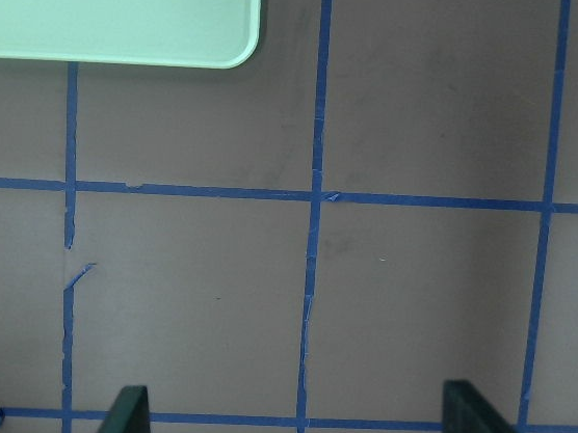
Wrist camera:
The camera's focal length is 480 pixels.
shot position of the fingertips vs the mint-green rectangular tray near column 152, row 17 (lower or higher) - Lower.
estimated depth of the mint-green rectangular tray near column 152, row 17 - 46 cm.
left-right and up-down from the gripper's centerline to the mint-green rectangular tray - Left by 11 cm, up by 22 cm.
